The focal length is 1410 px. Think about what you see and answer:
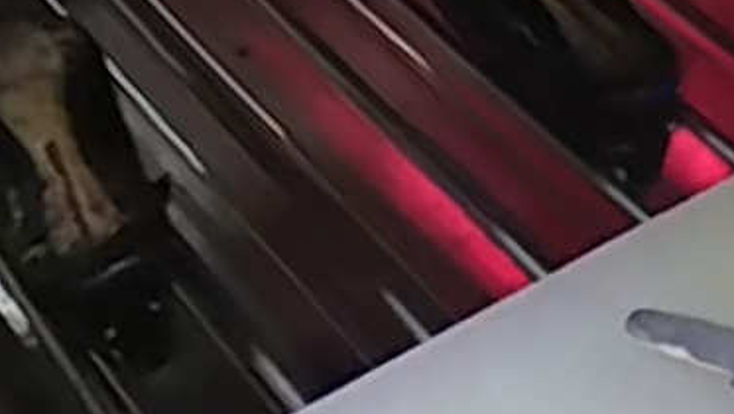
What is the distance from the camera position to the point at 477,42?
0.731 meters

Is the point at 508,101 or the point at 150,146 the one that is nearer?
the point at 508,101

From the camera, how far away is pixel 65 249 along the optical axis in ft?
1.903

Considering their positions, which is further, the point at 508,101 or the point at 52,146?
the point at 508,101

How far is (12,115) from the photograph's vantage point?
64.6 cm

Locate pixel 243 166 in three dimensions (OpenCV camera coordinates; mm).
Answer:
(-85, -28, 992)

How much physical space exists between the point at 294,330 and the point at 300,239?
62 mm

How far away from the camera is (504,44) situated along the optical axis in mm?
712

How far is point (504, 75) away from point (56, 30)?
220mm

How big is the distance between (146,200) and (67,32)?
115mm

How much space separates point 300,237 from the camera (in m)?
0.981

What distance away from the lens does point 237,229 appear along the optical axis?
3.171 ft

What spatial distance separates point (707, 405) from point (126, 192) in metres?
0.258

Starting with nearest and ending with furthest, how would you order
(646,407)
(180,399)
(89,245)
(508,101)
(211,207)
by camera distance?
1. (646,407)
2. (89,245)
3. (508,101)
4. (180,399)
5. (211,207)

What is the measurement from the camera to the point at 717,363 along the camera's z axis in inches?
20.21

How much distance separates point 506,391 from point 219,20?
62.4 centimetres

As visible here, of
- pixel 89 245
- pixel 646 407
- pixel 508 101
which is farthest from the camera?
pixel 508 101

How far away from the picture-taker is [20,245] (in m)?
0.607

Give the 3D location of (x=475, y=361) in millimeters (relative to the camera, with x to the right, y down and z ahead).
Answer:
(40, 56, 514)

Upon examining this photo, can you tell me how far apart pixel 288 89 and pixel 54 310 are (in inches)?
17.99

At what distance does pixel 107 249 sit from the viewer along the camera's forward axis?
577 millimetres

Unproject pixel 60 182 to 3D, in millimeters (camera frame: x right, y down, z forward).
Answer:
(-128, -10, 613)

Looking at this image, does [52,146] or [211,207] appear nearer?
[52,146]
